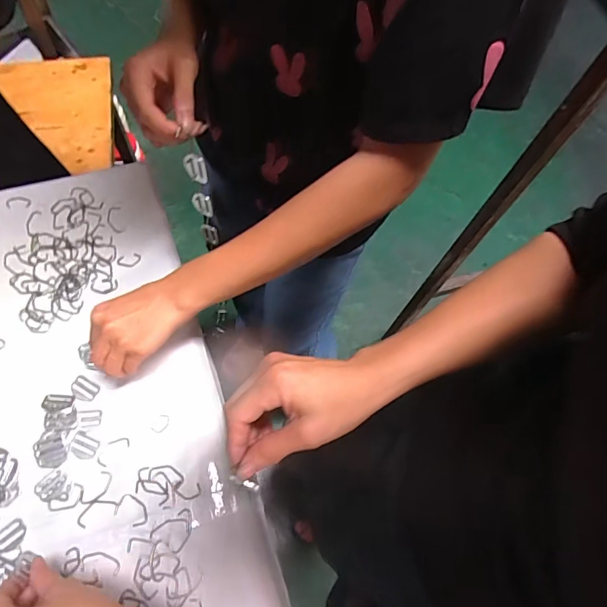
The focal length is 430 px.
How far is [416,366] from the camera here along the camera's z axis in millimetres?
310

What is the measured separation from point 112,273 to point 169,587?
0.358 m

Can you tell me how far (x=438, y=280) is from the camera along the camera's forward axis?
3.435 ft

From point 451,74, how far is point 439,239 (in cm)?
129.9

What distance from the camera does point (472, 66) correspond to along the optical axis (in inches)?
13.17

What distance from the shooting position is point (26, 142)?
2.195 feet

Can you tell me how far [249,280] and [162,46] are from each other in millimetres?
220

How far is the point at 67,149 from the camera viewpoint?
0.821 metres

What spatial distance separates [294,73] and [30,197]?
37.4 centimetres

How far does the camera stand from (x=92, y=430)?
429mm

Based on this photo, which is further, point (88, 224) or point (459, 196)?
point (459, 196)

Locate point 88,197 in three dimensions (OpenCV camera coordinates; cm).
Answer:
(-28.5, -13.4, 57.0)

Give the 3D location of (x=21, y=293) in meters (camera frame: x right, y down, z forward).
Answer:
(-0.339, -0.009, 0.497)

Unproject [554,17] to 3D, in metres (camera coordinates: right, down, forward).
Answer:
(0.170, -0.192, 0.349)

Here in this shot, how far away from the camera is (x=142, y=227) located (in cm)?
55.7

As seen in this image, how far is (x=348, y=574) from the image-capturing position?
0.559 metres

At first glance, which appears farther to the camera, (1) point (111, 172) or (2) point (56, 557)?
(1) point (111, 172)

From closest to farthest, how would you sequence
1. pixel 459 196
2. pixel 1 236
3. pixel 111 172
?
pixel 1 236 < pixel 111 172 < pixel 459 196

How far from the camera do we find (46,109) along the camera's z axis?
863 millimetres

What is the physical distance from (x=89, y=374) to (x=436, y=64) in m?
0.426

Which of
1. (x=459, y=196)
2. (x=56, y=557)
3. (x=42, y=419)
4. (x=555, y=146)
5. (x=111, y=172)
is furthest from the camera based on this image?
(x=459, y=196)

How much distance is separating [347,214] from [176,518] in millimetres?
334
